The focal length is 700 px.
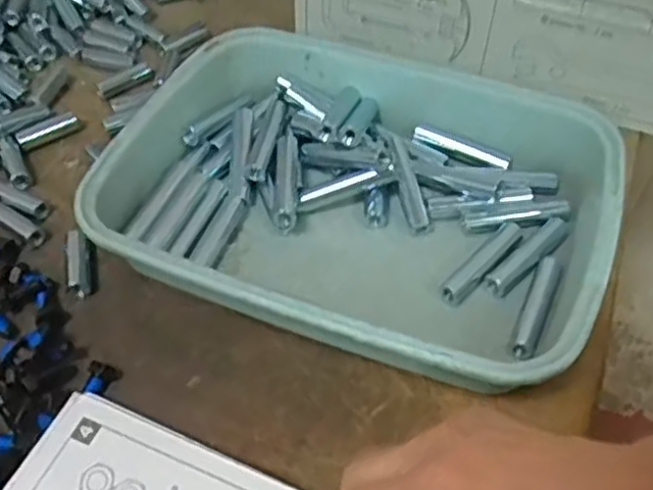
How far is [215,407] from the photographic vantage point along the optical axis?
41.0 centimetres

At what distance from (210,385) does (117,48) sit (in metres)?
0.349

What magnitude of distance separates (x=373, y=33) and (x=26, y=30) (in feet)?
1.035

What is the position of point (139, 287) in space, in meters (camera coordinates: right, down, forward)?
(-0.124, 0.028, 0.464)

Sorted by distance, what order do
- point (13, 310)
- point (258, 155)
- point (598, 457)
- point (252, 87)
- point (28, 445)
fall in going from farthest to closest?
point (252, 87) > point (258, 155) > point (13, 310) > point (28, 445) > point (598, 457)

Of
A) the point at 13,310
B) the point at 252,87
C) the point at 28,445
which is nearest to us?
the point at 28,445

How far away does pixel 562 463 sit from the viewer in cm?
26.9

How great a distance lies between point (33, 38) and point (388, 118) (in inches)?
13.23

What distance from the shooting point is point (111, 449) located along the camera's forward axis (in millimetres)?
364

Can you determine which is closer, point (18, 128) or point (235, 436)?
point (235, 436)

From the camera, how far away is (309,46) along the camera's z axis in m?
0.538

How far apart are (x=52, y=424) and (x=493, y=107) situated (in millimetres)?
357

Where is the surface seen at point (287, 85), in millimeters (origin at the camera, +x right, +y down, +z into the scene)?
(-31, -126, 554)

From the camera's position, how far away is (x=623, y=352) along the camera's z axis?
976mm

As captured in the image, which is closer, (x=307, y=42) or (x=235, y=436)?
(x=235, y=436)

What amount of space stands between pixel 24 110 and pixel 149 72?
10.8 centimetres

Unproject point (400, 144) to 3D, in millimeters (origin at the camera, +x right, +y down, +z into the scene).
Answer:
(54, -74, 514)

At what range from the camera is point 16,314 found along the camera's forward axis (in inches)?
17.70

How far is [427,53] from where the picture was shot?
58.2 centimetres

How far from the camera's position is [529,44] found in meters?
0.541

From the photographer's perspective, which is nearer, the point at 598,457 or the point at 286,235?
the point at 598,457

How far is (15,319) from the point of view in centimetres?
44.7
